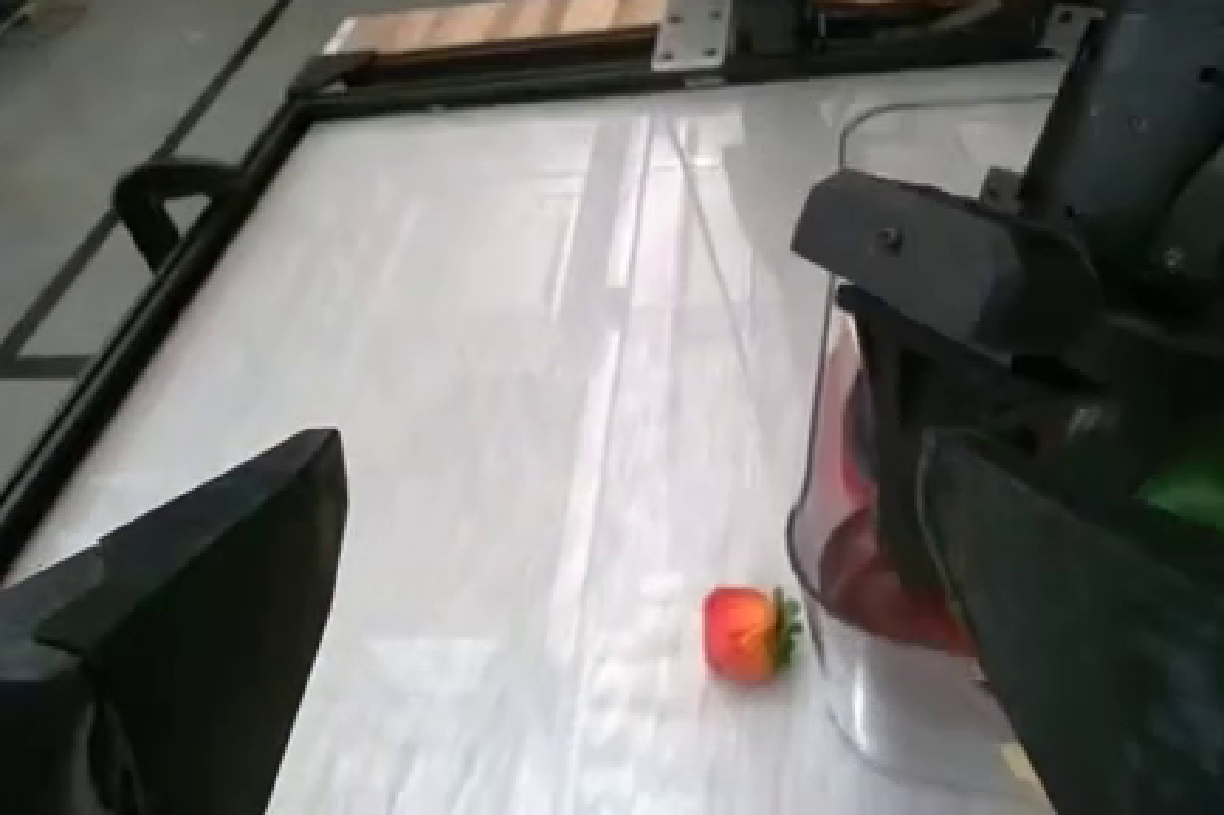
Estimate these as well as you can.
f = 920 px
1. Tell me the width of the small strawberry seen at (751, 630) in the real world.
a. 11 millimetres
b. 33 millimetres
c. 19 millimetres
b. 33 millimetres
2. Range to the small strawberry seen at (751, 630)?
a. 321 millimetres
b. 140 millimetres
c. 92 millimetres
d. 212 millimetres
a. 321 millimetres
